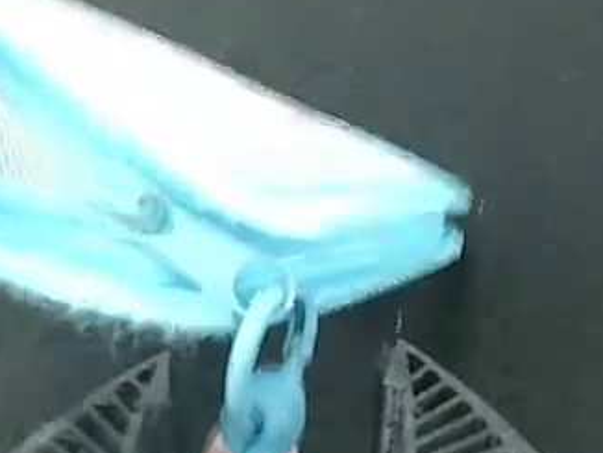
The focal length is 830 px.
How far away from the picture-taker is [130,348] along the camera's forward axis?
0.786 feet

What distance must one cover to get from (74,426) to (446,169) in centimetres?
19.9

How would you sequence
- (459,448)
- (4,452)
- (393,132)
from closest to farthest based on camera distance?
1. (459,448)
2. (4,452)
3. (393,132)

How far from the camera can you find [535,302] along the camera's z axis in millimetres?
257

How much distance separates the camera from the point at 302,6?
339 mm

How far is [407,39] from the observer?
330 millimetres

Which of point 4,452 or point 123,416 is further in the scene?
point 4,452

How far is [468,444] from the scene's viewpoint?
108 millimetres

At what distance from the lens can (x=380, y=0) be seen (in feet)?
1.126

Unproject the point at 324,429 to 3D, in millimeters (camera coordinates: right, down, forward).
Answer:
(6, 56, 228)

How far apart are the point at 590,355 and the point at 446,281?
0.047 metres

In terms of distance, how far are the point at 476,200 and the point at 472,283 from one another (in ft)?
0.112

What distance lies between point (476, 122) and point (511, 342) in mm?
90

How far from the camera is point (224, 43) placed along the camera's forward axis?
323 millimetres

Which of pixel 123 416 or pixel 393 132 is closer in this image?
pixel 123 416

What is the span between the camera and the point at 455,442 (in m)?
0.109

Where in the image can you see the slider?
[265,296]

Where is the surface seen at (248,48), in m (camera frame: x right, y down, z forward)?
(-0.020, -0.068, 0.321)
